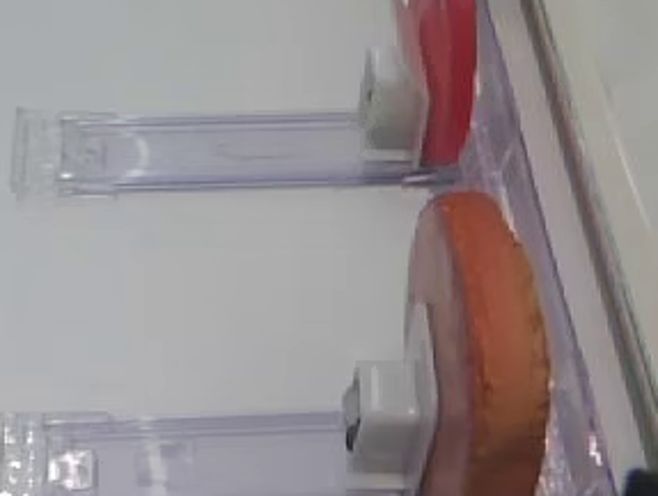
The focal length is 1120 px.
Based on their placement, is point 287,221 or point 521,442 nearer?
point 521,442

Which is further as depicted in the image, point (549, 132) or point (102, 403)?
point (549, 132)

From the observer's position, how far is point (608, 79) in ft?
1.479

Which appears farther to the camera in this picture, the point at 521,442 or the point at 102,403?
the point at 102,403

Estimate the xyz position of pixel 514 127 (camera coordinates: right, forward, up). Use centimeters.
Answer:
(6.9, 42.5, 4.5)

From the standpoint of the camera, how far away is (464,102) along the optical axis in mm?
359

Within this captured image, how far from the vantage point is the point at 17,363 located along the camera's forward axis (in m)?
0.356

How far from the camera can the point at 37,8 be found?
1.487 ft

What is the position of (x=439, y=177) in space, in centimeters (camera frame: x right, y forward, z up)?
(4.0, 41.2, 2.6)

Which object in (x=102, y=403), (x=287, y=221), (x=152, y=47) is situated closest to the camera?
(x=102, y=403)

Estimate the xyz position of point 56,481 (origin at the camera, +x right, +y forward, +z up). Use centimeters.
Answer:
(-8.2, 33.3, -7.0)

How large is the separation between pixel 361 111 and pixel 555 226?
0.082m

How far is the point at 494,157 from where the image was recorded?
16.48 inches

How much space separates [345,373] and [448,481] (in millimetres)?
85

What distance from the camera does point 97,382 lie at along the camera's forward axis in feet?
1.161

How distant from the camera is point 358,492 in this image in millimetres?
337

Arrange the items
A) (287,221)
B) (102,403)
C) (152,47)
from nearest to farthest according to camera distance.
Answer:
(102,403), (287,221), (152,47)

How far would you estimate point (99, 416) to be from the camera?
34.7 cm

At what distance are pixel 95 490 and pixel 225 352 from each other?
0.061 metres

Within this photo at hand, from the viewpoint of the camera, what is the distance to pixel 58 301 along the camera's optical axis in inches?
14.60

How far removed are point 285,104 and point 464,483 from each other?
203 mm

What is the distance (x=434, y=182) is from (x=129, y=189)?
0.111 m

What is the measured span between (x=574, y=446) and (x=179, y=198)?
15.9 centimetres
